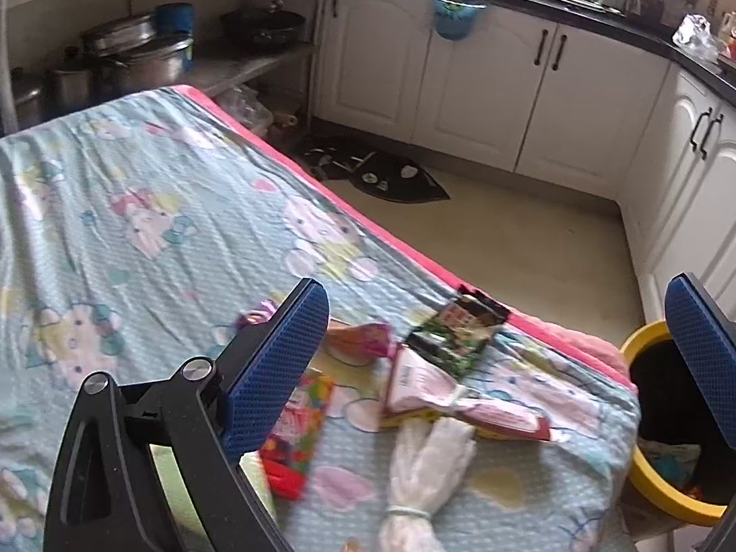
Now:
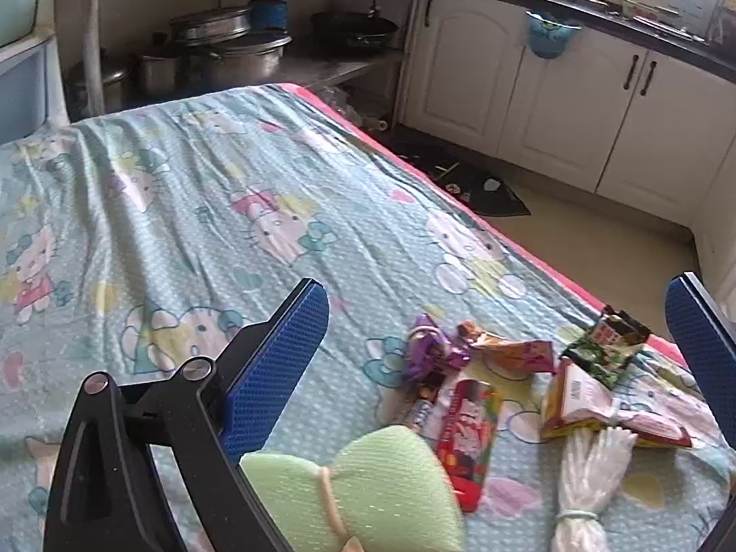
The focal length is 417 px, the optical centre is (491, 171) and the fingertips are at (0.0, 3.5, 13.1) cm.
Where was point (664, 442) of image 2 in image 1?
[516, 434]
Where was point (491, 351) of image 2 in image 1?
[330, 335]
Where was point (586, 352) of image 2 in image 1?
[432, 335]
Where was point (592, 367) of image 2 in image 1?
[438, 351]
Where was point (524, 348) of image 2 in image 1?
[359, 332]
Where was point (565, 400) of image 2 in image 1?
[394, 387]
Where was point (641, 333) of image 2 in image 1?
[498, 313]
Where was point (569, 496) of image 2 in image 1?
[396, 491]
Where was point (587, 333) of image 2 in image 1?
[436, 315]
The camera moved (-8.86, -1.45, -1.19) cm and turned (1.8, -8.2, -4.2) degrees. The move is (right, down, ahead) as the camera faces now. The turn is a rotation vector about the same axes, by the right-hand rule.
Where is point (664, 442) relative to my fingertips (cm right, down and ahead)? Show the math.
In image 1: (516, 434)
Lens distortion: too large to triangulate
Estimated depth ≈ 23.3 cm
Right of the camera ≈ 12.5 cm
Down from the camera ≈ 19.5 cm
Offset = (right, down, depth) - fingertips = (12.5, 19.5, 23.3) - (0.0, 3.5, 13.1) = (12.5, 16.0, 10.2) cm
Is that point where the fingertips would close? no
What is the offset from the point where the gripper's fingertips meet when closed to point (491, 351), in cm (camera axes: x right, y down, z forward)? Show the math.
In image 1: (330, 335)
Lens distortion: too large to triangulate
Estimated depth ≈ 29.7 cm
Right of the camera ≈ 0.0 cm
Down from the camera ≈ 13.7 cm
Offset = (right, down, depth) - fingertips = (0.0, 13.7, 29.7) - (0.0, 3.5, 13.1) = (0.0, 10.2, 16.6) cm
Is that point where the fingertips would close? no
